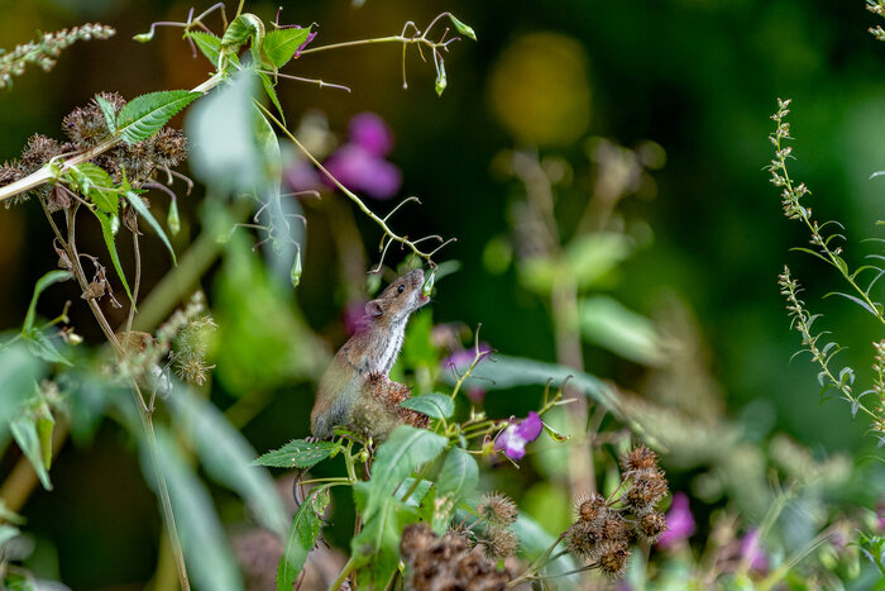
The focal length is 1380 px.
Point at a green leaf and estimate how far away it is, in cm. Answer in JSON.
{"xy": [228, 457], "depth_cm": 52.3}
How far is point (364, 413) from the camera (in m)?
0.591
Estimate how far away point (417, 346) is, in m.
0.747
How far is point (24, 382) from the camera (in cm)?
50.2
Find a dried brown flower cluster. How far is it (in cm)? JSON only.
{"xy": [621, 515], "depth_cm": 58.2}
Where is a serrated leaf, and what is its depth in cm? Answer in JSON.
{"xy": [113, 251], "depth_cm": 54.3}
